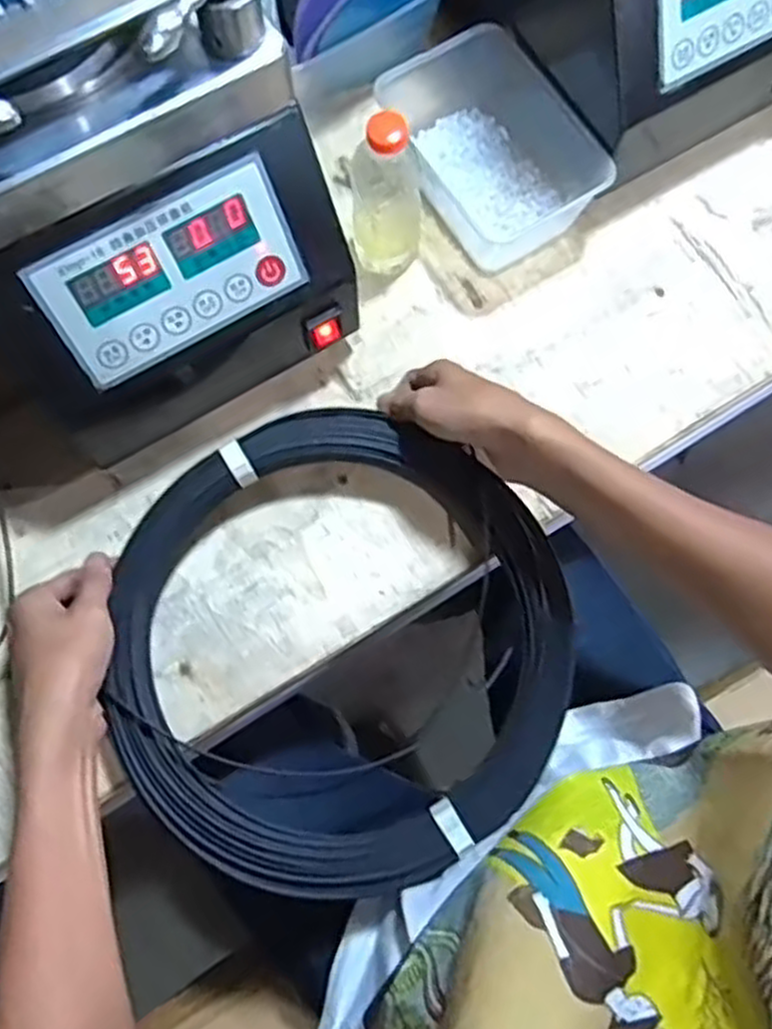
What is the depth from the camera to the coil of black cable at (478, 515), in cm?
54.3
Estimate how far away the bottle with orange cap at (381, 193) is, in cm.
58.5
